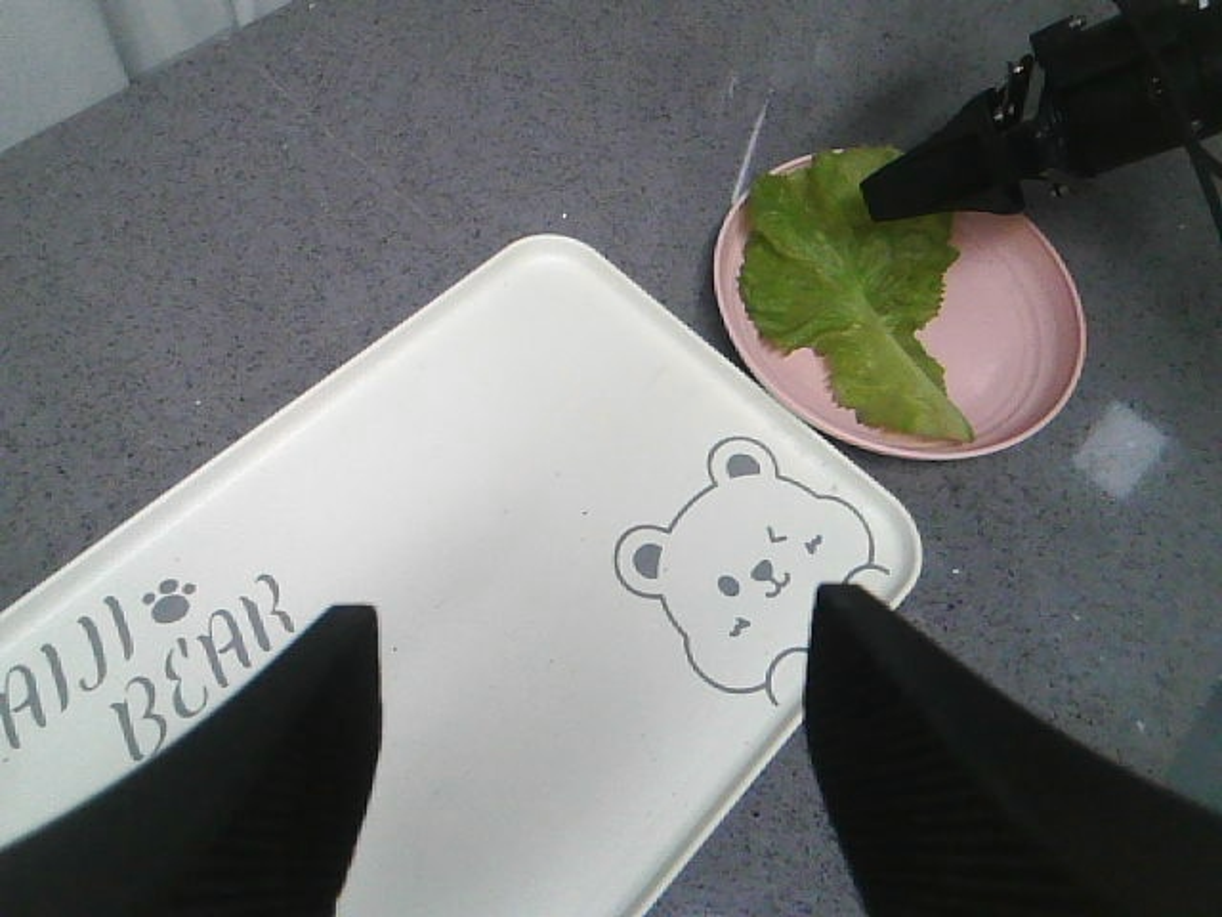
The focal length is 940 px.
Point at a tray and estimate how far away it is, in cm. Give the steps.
Position in the image: (587, 530)
Opposite edges: (200, 468), (680, 864)
Span in pixels = √((680 - 200)² + (864 - 468)²) = 622 px
Physical span ≈ 26.7 cm
Depth = focal length · physical span / span in pixels = 940 · 26.7 / 622 = 40.4 cm
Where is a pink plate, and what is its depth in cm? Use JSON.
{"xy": [1007, 333], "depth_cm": 51.9}
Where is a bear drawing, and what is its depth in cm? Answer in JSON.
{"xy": [736, 568], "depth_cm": 44.1}
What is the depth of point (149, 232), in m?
0.51
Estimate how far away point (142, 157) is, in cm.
53.2
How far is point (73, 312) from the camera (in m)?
0.48
